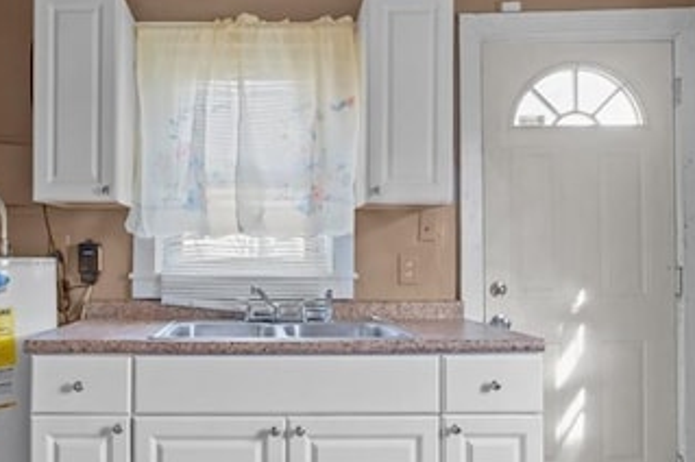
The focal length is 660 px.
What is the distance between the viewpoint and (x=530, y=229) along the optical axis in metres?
2.82

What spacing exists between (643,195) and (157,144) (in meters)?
1.96

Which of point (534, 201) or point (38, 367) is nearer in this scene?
point (38, 367)

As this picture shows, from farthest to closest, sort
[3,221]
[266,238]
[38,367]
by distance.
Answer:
1. [266,238]
2. [3,221]
3. [38,367]

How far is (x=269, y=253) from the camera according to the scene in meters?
2.64

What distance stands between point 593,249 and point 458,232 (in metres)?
0.55

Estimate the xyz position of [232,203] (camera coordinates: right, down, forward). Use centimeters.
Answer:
(-45, -10, 249)

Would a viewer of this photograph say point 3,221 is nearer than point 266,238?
Yes

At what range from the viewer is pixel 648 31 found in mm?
2892

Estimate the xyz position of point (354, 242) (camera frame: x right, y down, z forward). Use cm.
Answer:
(1, 5, 269)

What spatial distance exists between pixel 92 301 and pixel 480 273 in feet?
5.15

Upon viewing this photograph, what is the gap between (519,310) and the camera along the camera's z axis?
2.80 metres

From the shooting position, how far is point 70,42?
87.1 inches

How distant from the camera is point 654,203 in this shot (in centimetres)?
287

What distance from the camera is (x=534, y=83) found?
2862 mm

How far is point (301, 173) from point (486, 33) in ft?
3.24

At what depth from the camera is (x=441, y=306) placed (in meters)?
2.72

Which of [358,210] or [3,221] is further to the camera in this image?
[358,210]

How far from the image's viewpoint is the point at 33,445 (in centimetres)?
181

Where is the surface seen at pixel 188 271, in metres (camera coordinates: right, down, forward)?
(-0.65, 0.16, 2.58)

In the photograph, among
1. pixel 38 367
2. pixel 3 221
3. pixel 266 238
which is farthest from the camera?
pixel 266 238

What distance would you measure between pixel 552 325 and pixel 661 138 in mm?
876

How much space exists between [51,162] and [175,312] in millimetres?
749
